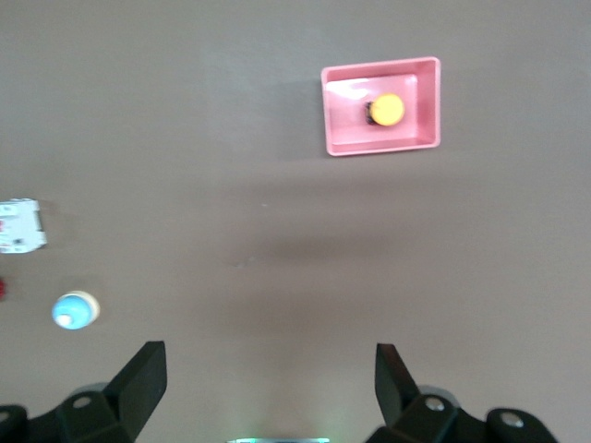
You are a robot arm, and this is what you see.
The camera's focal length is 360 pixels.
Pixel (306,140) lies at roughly 53 centimeters from the camera.
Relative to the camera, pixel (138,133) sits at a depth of 54 centimeters.
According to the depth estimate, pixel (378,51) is 50 centimeters from the camera.
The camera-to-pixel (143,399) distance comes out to 13 centimeters.
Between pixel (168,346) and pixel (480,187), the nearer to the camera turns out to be pixel (480,187).
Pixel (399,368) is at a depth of 13 centimeters.
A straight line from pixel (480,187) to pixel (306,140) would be 28 centimeters long.
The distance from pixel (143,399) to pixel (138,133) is 49 centimeters.
